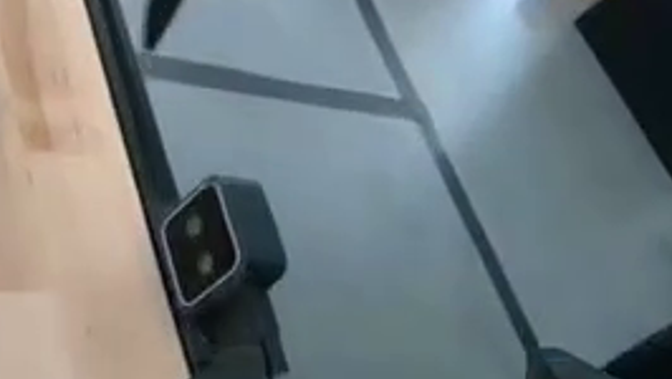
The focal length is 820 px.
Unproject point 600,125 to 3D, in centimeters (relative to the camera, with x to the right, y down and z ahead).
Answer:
(100.0, -24.0, 313.5)

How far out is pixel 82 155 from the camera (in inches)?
14.90

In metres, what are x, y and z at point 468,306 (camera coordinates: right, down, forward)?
(0.318, 0.284, 1.958)

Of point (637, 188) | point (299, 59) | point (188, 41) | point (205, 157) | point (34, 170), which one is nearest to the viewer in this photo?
point (34, 170)

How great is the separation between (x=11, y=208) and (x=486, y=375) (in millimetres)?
1640

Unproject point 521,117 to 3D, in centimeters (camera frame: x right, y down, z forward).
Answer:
(61.8, -23.6, 275.7)

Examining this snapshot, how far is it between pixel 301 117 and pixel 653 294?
53.81 inches

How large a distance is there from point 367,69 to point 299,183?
59.9 cm

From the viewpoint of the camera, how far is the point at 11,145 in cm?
35.6

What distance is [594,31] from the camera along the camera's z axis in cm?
347.9

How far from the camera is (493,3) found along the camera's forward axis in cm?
317.0

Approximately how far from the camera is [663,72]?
323.9cm

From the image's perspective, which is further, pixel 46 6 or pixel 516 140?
pixel 516 140

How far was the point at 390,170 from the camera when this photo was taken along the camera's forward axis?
82.82 inches

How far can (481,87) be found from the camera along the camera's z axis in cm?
269.5

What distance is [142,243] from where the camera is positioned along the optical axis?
0.370 m

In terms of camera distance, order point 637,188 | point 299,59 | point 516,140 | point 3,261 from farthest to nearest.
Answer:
point 637,188 > point 516,140 > point 299,59 > point 3,261

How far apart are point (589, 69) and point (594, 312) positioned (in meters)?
1.390

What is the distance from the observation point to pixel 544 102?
9.646 ft

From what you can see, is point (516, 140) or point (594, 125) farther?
point (594, 125)

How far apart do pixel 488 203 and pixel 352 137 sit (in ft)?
1.574

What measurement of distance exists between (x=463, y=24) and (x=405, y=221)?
1142 mm

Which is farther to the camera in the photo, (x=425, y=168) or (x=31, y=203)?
(x=425, y=168)
